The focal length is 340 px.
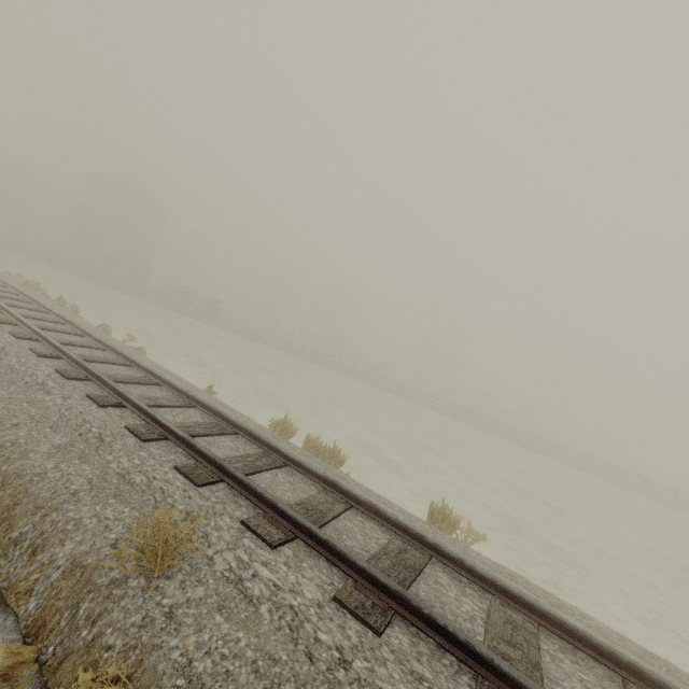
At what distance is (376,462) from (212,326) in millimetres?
32020

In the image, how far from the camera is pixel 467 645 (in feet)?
10.7

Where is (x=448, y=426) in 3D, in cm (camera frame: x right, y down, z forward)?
(851, 675, 2823)

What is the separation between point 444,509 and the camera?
677cm

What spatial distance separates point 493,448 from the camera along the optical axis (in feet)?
82.7

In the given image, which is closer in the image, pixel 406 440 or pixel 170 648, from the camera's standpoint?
pixel 170 648

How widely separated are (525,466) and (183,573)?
78.5 feet

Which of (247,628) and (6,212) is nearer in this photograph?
(247,628)

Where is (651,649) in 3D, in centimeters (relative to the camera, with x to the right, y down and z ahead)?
(630, 626, 706)

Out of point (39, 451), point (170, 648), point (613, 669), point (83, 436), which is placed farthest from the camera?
point (83, 436)

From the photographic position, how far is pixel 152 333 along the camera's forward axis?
2284 cm

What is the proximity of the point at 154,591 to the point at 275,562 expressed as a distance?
116 cm

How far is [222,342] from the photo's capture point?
30000mm

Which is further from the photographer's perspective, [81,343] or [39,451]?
[81,343]

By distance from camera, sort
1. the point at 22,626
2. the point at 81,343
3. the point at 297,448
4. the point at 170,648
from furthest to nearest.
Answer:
the point at 81,343, the point at 297,448, the point at 22,626, the point at 170,648

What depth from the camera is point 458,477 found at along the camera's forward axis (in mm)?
14844

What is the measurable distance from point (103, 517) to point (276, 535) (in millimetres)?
1886

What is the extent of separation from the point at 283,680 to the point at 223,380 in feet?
51.4
